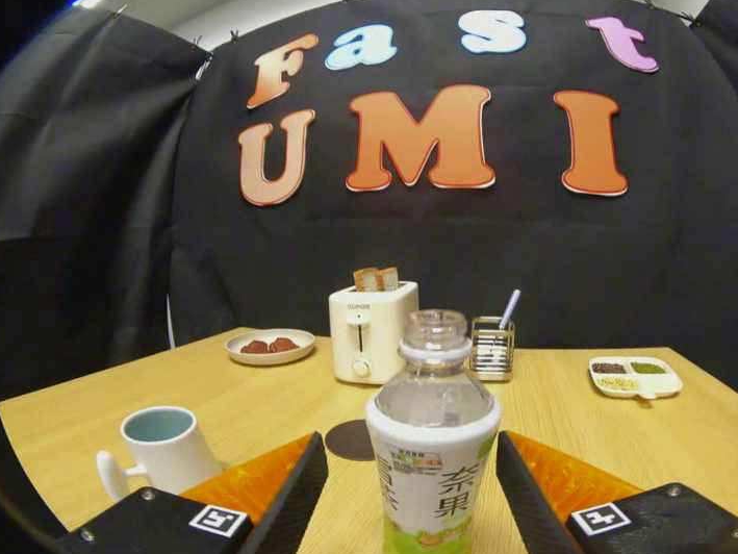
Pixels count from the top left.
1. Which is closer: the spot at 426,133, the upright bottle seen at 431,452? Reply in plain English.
The nearer to the camera, of the spot at 426,133 and the upright bottle seen at 431,452, is the upright bottle seen at 431,452.
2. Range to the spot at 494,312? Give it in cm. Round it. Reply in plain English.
The spot at 494,312 is at a depth of 66cm.
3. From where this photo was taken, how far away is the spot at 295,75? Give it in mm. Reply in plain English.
The distance between the lens and the spot at 295,75 is 883mm.
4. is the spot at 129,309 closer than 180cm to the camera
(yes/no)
yes
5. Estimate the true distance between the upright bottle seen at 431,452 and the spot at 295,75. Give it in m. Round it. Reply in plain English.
The actual distance between the upright bottle seen at 431,452 and the spot at 295,75 is close to 1.15m.
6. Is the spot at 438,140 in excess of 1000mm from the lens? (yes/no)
no
